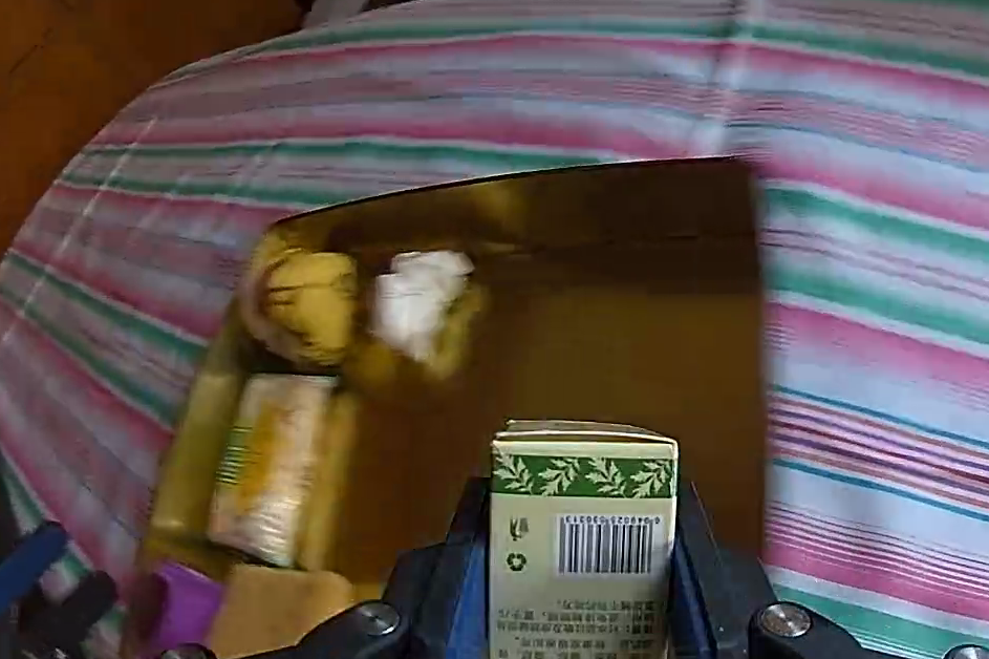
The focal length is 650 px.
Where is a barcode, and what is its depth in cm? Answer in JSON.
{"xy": [594, 546], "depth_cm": 10.1}
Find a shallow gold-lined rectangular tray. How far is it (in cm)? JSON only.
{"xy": [618, 280], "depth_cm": 30.9}
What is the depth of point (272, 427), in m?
0.295
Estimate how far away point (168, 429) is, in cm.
36.1
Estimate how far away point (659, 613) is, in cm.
9.9
